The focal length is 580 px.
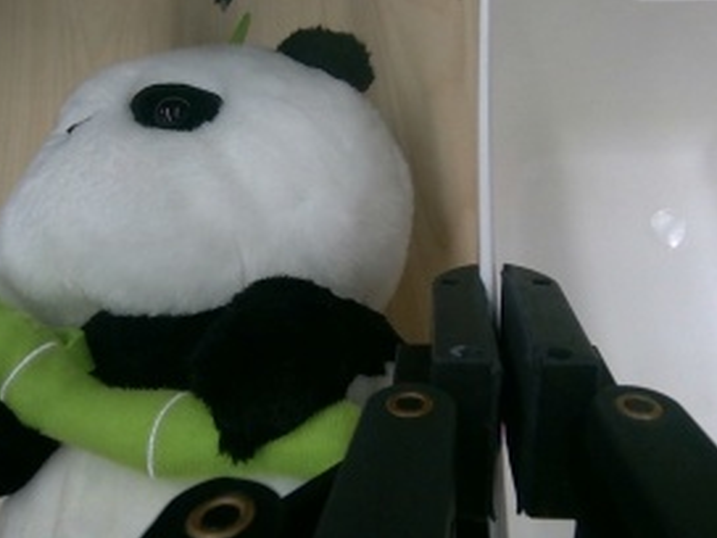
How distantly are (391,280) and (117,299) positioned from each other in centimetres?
8.2

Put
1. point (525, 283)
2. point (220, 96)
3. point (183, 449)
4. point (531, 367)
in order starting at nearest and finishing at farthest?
point (531, 367)
point (525, 283)
point (183, 449)
point (220, 96)

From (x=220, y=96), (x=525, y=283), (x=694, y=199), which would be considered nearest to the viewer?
(x=525, y=283)

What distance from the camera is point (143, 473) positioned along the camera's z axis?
0.454 ft

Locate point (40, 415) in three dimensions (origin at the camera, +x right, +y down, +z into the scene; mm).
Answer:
(-74, 34, 144)

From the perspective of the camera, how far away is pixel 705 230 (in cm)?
22.6

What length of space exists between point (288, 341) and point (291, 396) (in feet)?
0.046

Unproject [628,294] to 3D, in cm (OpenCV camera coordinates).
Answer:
(11.1, 1.0, 22.3)

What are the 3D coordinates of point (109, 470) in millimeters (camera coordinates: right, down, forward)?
(-58, 48, 143)

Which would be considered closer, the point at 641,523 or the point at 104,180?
the point at 641,523

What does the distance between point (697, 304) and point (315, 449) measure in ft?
0.569

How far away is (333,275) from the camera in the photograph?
16.9 centimetres

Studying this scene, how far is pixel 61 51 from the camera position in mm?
322

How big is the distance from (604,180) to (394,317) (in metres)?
0.110

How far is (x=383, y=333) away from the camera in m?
0.167

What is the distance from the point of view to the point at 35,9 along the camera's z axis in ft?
1.097

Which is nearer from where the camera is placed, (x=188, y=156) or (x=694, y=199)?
(x=188, y=156)

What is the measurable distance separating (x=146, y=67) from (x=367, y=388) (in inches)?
4.79

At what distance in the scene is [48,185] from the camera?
0.527 ft

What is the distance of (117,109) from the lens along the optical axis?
0.174 metres

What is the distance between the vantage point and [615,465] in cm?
5.8

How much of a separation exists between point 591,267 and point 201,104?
0.160 m

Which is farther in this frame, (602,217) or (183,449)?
(602,217)
